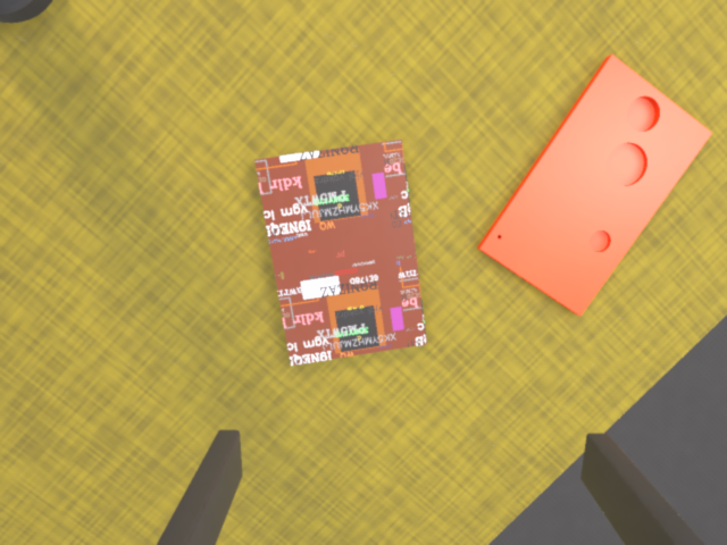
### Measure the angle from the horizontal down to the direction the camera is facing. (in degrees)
80°.

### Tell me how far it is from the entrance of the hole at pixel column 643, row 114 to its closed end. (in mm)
7 mm.

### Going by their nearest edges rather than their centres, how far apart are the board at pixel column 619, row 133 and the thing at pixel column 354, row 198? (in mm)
60 mm.

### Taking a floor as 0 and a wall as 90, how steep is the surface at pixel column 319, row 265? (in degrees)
0°.

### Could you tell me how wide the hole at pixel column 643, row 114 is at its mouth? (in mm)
31 mm.

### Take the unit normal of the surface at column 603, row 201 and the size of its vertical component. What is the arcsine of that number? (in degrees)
90°.

